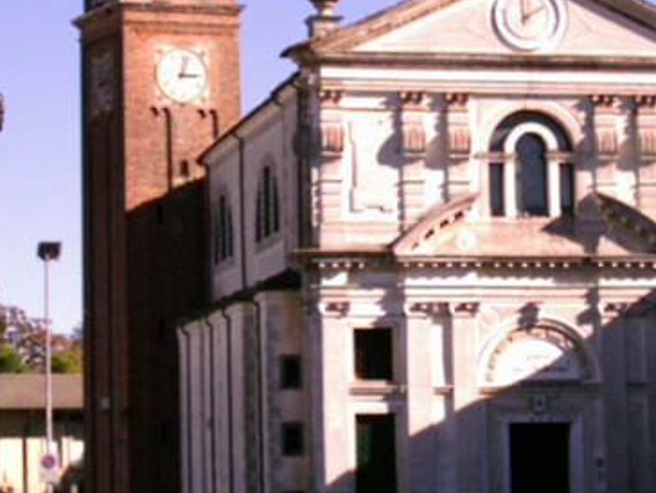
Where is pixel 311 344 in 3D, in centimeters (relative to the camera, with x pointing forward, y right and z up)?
(5830, -43, -259)

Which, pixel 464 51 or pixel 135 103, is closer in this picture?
pixel 464 51

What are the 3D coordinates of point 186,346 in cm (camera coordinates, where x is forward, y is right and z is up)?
(6875, -441, -310)

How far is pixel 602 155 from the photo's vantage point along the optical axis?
6006cm

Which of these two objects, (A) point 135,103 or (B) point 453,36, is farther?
(A) point 135,103

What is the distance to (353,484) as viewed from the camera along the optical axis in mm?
57373

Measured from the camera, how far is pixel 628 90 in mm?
60440

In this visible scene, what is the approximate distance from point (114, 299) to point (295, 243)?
1245cm

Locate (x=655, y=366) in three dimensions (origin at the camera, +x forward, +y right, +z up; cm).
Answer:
(5966, 888, -325)

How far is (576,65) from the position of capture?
2357 inches

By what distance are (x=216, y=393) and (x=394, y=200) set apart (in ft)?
29.6

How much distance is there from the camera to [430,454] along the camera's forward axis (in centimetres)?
5768

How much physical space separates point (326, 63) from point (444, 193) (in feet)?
15.5

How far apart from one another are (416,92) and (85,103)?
1842 cm

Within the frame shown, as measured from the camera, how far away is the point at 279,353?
5965 cm

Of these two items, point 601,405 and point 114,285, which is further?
point 114,285

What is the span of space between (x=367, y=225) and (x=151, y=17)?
15246mm

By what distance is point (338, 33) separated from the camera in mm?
58472

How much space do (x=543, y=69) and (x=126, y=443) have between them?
19591 mm

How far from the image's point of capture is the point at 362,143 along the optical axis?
59.1 m

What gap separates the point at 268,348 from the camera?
2351 inches
